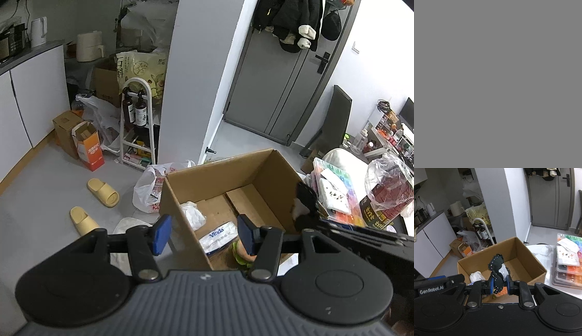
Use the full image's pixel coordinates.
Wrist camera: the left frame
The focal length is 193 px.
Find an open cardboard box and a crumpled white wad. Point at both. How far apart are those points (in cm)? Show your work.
Open cardboard box: at (274, 181), depth ~ 33.3 cm
Crumpled white wad: at (192, 213), depth ~ 27.2 cm
Difference in the image plane ~ 14.9 cm
Depth difference = 33.3 - 27.2 = 6.1 cm
Straight-line distance = sqrt(difference in the image plane**2 + depth difference**2) = sqrt(14.9**2 + 6.1**2) = 16.1 cm
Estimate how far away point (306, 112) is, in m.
1.564
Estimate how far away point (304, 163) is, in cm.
164.0
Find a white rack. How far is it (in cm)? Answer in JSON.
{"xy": [152, 130], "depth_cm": 98.0}
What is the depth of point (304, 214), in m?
0.171
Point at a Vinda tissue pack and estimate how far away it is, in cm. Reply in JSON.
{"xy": [220, 236], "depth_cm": 21.0}
